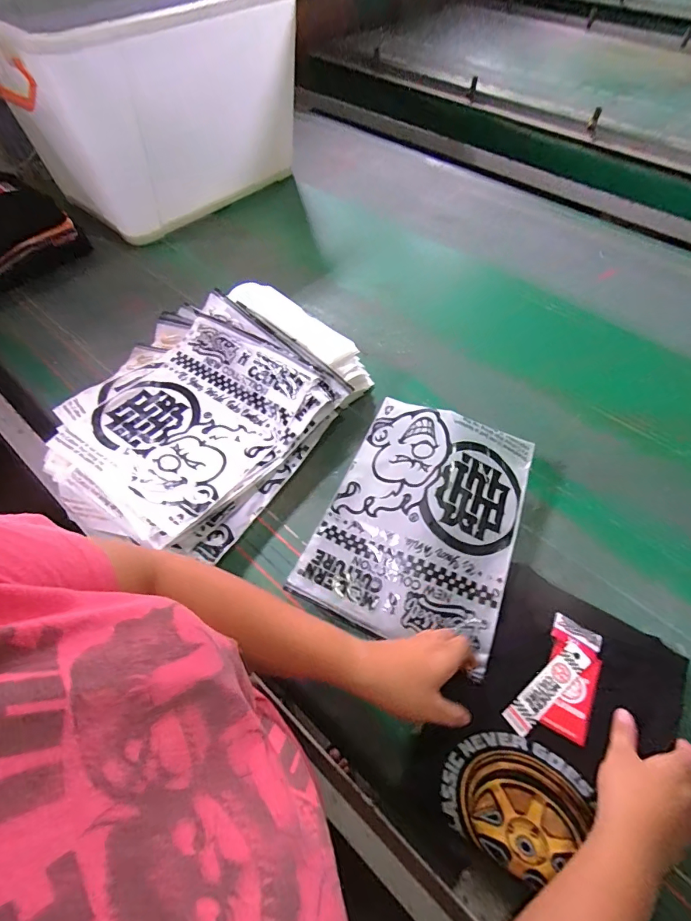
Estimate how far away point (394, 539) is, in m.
0.508
